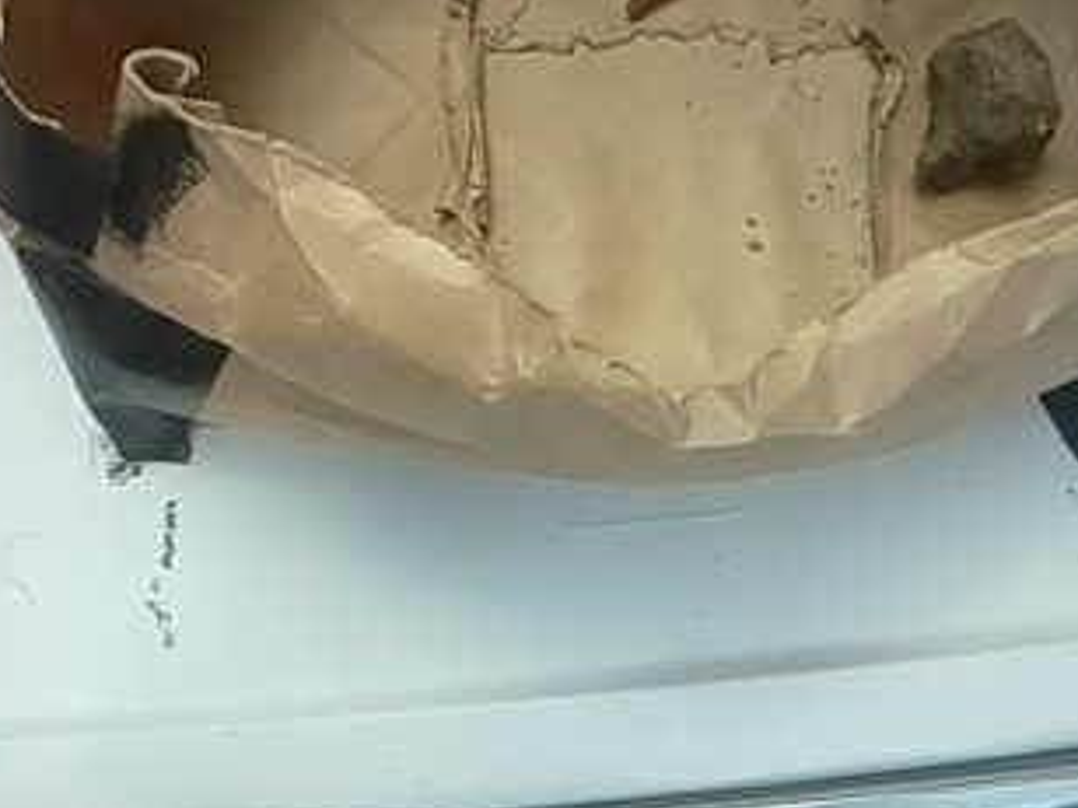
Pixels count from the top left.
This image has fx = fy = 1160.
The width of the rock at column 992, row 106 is 1.2 inches.
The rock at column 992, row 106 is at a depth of 10.5 inches.
